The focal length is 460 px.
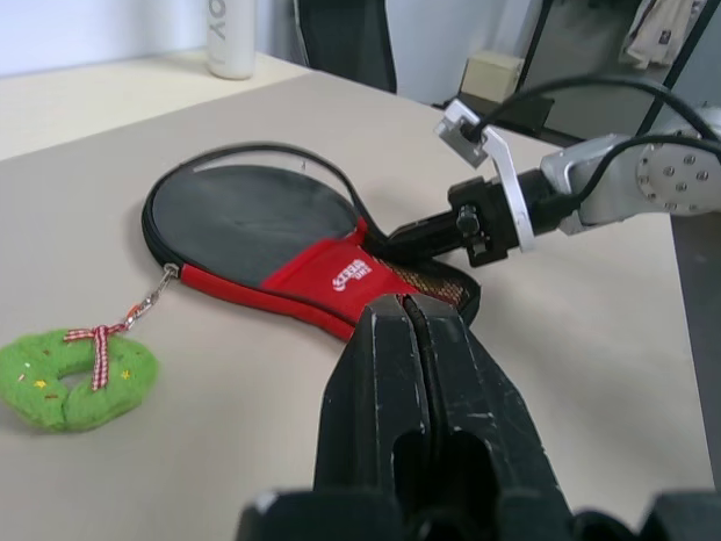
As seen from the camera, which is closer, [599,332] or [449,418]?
[449,418]

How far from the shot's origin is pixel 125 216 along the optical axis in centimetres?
35.9

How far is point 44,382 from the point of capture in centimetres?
22.5

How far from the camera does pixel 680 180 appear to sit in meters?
0.266

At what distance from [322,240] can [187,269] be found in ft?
0.344

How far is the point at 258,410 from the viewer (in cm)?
24.1

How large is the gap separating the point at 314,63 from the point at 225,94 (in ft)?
1.095

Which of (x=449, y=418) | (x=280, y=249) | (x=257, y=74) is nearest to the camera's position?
(x=449, y=418)

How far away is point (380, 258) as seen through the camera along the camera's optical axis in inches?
14.25

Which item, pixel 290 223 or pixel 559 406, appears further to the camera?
pixel 290 223

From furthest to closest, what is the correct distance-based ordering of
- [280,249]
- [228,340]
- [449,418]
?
[280,249] > [228,340] > [449,418]

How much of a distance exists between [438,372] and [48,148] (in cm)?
49.0

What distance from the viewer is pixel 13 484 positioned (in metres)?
0.195

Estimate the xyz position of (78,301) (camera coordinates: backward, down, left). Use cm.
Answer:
(-28.2, 1.9, 17.4)

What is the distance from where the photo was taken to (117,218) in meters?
0.355

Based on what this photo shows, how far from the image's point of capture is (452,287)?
1.121ft

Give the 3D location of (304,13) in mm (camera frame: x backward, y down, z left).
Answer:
(-857, -484, 105)

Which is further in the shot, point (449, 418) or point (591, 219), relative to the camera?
point (591, 219)

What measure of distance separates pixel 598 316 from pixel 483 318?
100mm

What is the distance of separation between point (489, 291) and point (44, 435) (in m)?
0.294

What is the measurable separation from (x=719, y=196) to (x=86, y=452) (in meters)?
0.360

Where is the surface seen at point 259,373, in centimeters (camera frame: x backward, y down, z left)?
(-26.0, 5.9, 5.7)

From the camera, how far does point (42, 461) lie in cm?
20.4
